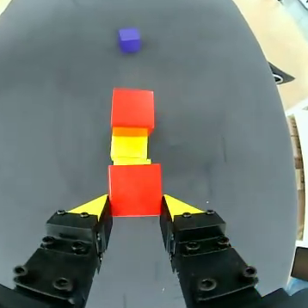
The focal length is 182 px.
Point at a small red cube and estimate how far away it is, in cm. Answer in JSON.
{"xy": [134, 189], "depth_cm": 10.5}
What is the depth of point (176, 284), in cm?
18.6
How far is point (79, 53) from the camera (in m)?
0.28
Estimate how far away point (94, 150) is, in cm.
23.3
